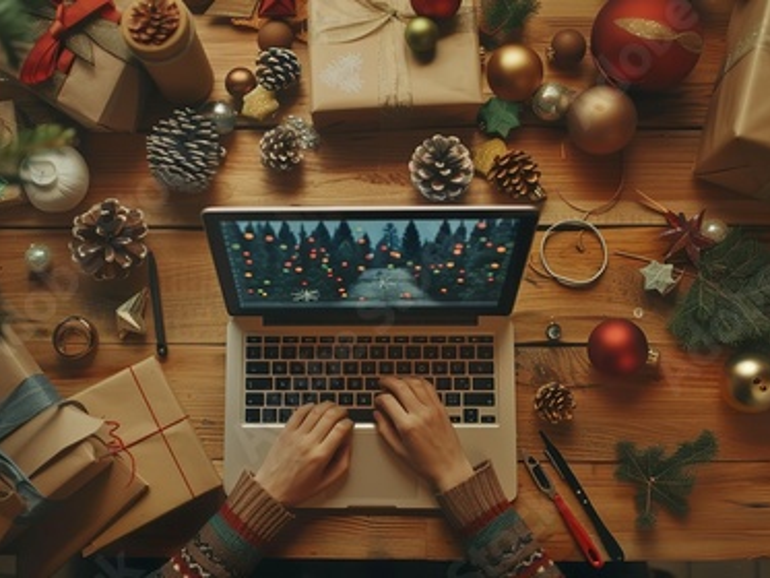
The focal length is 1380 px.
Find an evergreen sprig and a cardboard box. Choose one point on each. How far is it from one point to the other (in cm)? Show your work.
Evergreen sprig: at (742, 302), depth ≈ 152.5 cm
Cardboard box: at (149, 446), depth ≈ 150.5 cm
Gap across the image ≈ 67.2 cm
Depth gap = 152.5 − 150.5 = 2.0 cm
Total distance = √(gap across the image² + depth gap²) = √(67.2² + 2.0²) = 67.2 cm
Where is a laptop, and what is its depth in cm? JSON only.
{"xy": [368, 329], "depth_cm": 151.4}
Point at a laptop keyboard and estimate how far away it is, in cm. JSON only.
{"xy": [362, 372], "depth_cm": 152.0}
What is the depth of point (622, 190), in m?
1.567
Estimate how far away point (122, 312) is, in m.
1.534
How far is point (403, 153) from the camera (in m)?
1.577
